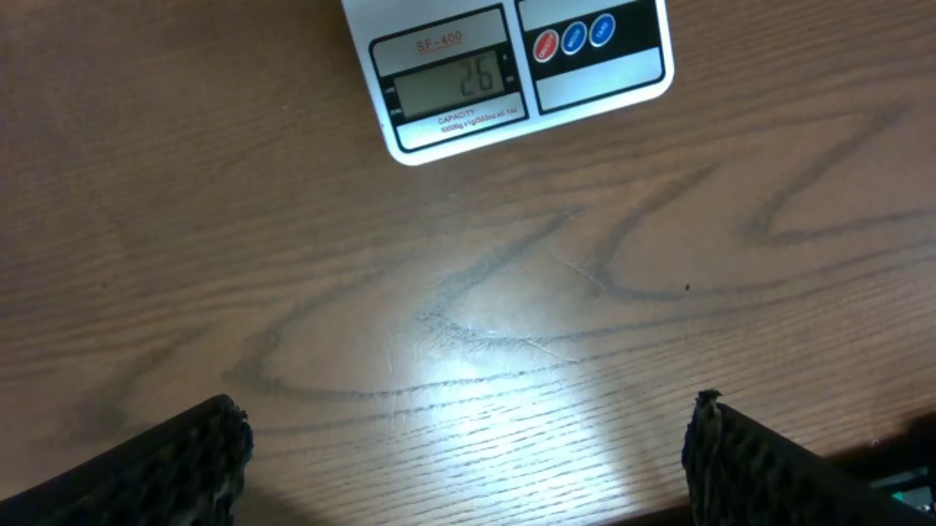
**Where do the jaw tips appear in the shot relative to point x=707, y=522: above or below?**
Above.

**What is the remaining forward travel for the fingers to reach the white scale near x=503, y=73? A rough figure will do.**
Around 181 mm.

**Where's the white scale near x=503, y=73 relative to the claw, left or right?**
Right.

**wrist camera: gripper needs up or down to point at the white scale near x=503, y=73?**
Up.

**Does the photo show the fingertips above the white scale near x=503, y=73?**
No.

